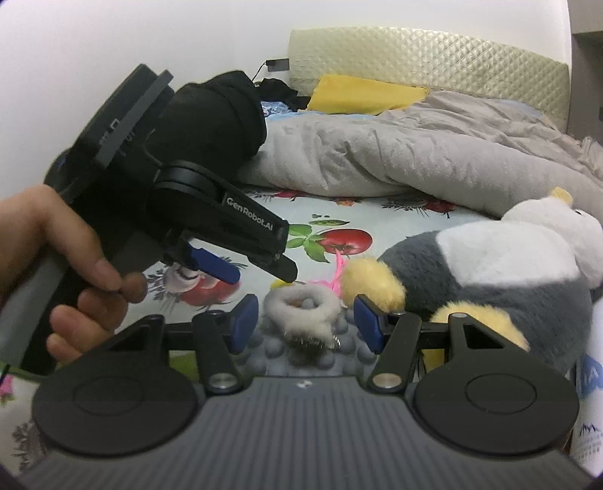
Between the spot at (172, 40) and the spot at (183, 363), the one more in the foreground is the spot at (183, 363).
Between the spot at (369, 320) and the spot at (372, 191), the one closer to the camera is the spot at (369, 320).
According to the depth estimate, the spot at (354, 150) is 44 centimetres from the camera.
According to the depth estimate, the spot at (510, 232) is 18 centimetres from the camera.
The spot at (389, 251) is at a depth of 23 centimetres.
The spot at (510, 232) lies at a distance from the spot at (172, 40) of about 171 centimetres.
